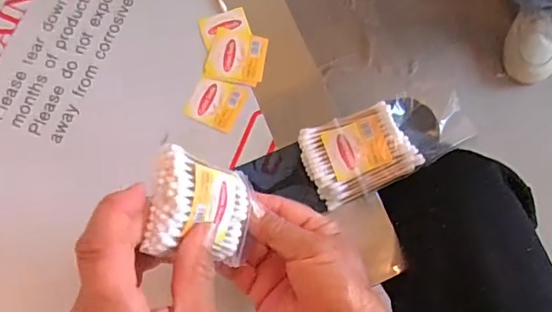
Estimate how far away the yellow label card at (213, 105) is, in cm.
42.0
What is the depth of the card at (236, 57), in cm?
42.8
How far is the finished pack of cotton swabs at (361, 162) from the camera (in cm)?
39.0
